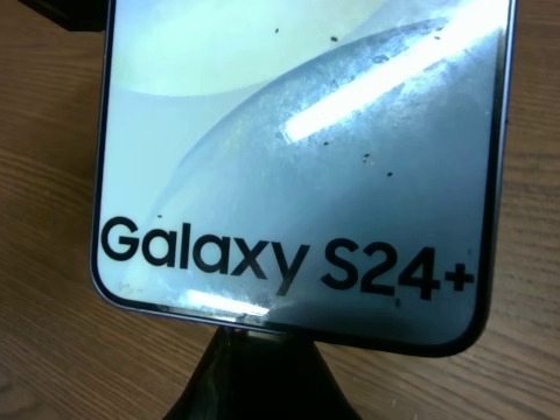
> I want to know how far the point at (x=379, y=291) is from the camera. Give it in meters. Roughly is fine. Use a full sentence.
From where the picture was taken, the point at (x=379, y=291) is about 0.06 m away.
> I want to know how far the point at (x=424, y=68) is from the camera. Give it in meters. Roughly is fine. Use a full sentence.
From where the picture was taken, the point at (x=424, y=68) is about 0.06 m away.
> I want to know how far the point at (x=431, y=244) is from the camera. Give it in meters. Roughly is fine. Use a full sentence.
From where the picture was taken, the point at (x=431, y=244) is about 0.06 m away.
> I want to know how far the point at (x=347, y=354) is from the camera. Give it in meters. Roughly is fine. Use a full sentence.
From where the picture was taken, the point at (x=347, y=354) is about 0.23 m away.
